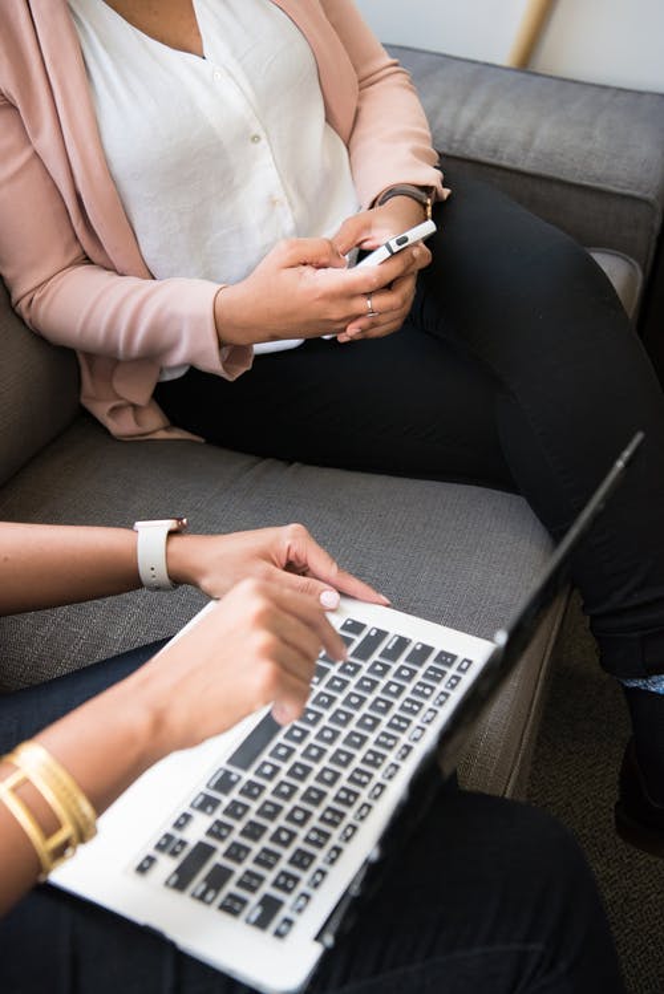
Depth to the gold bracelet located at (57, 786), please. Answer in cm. Looks like 84.2 cm.
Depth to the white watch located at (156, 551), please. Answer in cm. Looks like 109.4 cm.
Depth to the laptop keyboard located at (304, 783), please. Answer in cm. Looks like 96.2 cm.
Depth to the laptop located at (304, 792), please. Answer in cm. Looks like 95.7 cm.
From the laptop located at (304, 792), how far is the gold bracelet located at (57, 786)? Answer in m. 0.176 m or so.
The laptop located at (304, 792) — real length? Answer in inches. I'd put the laptop located at (304, 792) at 16.2 in.
